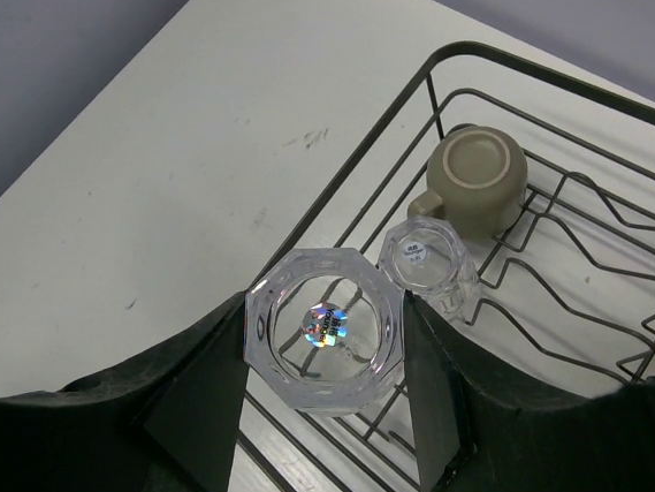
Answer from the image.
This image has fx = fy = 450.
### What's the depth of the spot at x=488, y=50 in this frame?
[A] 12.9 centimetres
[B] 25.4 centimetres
B

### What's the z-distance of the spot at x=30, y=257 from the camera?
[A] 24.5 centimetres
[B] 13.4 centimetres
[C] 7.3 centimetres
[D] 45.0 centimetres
D

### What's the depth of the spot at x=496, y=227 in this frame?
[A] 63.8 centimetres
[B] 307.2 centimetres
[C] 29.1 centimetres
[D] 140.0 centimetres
C

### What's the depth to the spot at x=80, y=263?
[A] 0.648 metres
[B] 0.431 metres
B

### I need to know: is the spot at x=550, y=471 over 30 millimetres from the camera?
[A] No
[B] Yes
B

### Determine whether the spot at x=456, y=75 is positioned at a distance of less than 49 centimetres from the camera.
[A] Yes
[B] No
A

